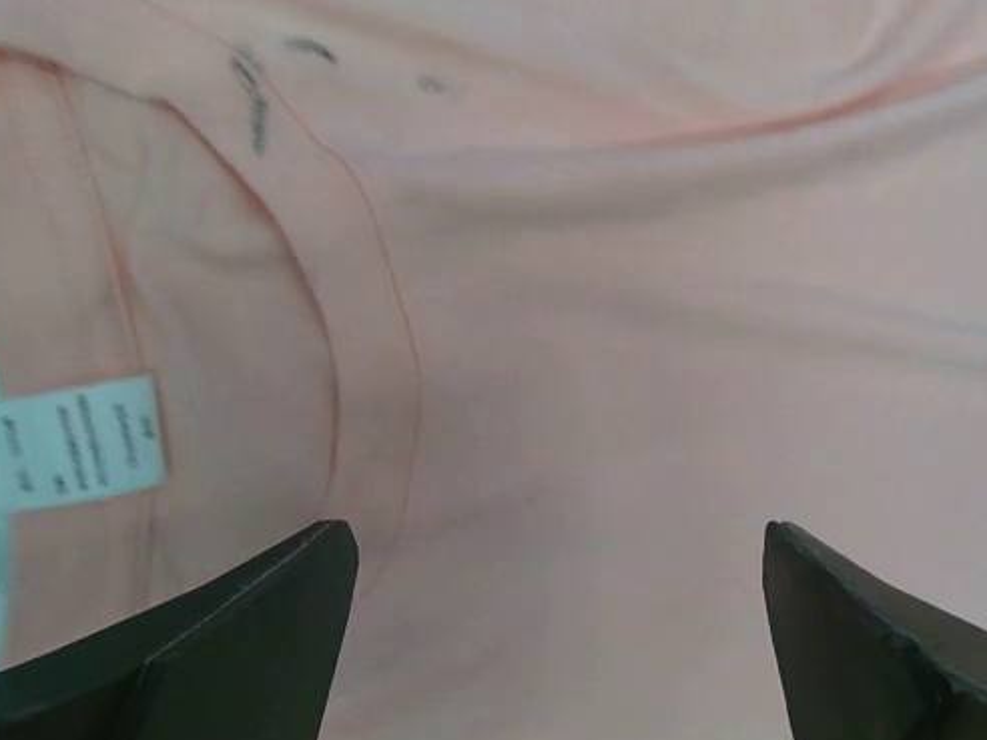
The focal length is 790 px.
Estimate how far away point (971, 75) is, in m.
0.279
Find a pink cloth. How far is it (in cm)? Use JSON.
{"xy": [566, 251], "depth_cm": 22.2}
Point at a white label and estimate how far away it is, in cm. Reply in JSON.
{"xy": [75, 446], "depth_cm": 17.8}
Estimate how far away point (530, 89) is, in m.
0.214
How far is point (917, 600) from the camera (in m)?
0.102
